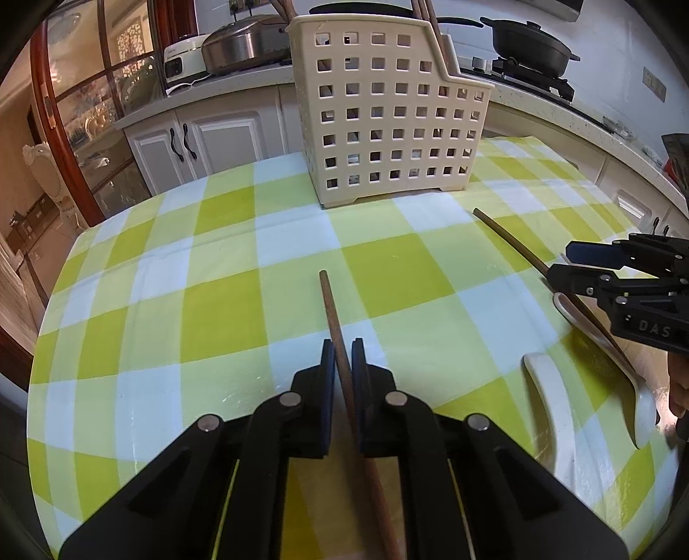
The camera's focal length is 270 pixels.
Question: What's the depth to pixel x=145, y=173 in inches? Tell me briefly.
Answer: Measured from the camera, pixel x=145, y=173 is 31.9 inches away.

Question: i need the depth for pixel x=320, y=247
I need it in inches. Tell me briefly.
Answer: The camera sees pixel x=320, y=247 at a depth of 7.1 inches.

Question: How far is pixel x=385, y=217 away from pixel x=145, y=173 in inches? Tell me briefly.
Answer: Pixel x=385, y=217 and pixel x=145, y=173 sit about 44.5 inches from each other.

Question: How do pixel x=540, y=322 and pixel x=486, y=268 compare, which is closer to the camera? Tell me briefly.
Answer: Depth-wise, of pixel x=540, y=322 and pixel x=486, y=268, the nearer is pixel x=540, y=322.

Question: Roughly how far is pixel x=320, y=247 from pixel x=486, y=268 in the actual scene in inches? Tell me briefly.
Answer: Pixel x=320, y=247 and pixel x=486, y=268 are 4.6 inches apart.

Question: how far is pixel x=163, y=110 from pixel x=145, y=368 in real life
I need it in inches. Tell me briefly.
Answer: The direct distance between pixel x=145, y=368 and pixel x=163, y=110 works out to 32.2 inches.

